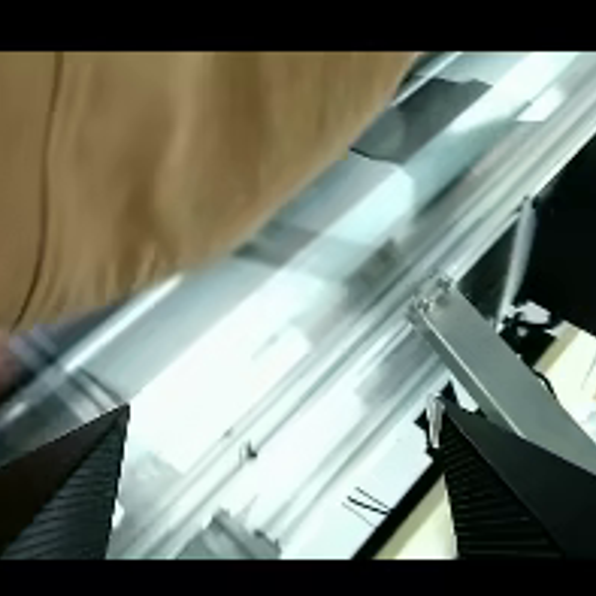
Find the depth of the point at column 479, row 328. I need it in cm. 41.7 cm
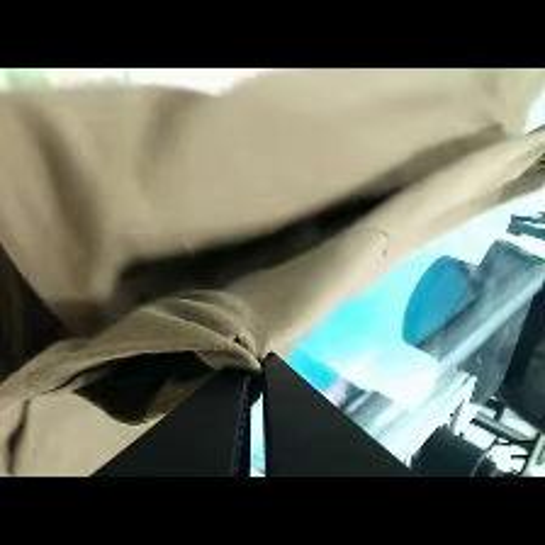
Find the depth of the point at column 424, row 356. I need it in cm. 73.9 cm
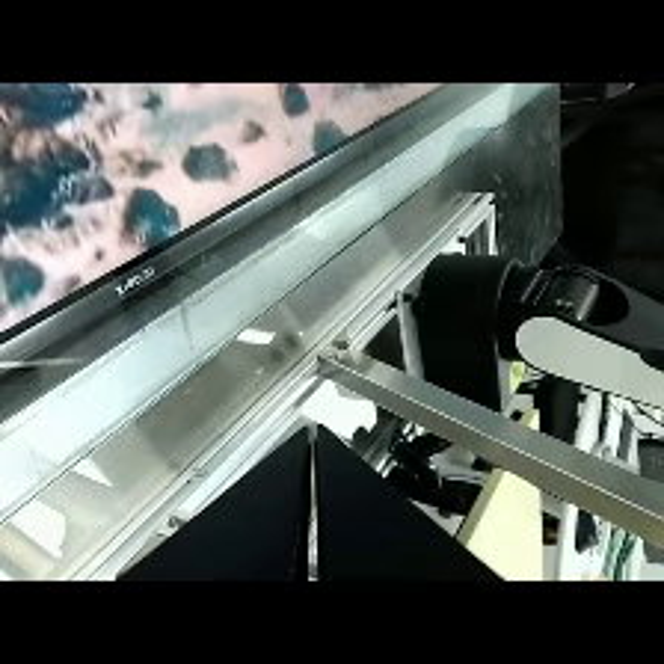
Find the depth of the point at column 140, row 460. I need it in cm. 38.8 cm
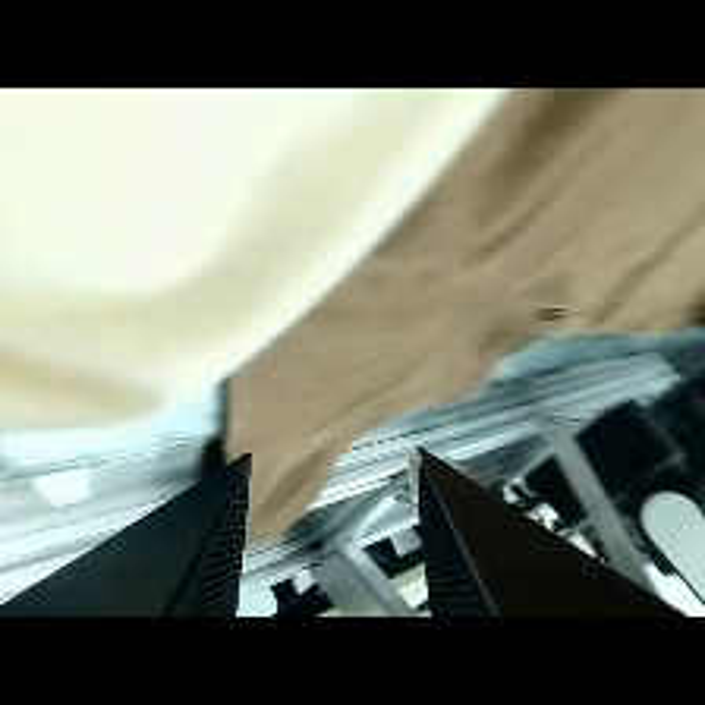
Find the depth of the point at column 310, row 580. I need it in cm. 62.2 cm
